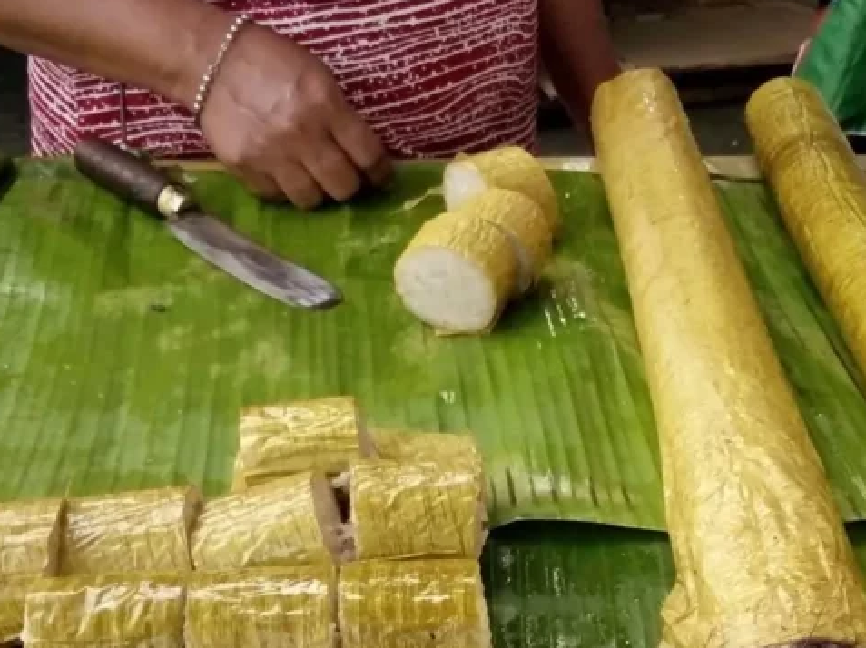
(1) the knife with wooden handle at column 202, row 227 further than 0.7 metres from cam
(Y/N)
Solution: Y
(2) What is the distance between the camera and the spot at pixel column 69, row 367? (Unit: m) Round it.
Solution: 1.2 metres
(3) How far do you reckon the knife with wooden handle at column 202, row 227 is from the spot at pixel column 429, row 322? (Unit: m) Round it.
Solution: 0.2 metres
